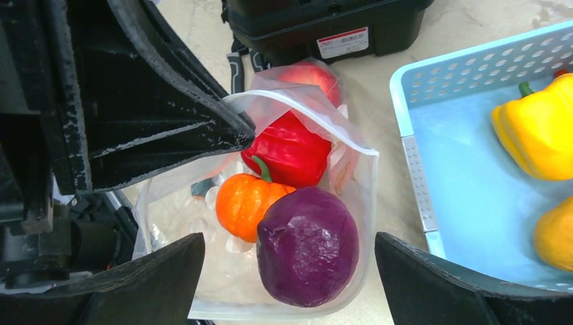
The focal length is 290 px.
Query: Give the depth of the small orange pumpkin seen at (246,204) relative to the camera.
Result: 238 millimeters
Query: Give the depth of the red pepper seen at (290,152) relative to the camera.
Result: 272 millimeters
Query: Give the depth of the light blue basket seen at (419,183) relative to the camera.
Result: 235 millimeters
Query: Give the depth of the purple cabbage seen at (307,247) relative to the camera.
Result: 164 millimeters
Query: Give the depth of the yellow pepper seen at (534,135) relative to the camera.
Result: 238 millimeters
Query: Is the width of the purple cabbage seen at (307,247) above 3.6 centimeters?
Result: yes
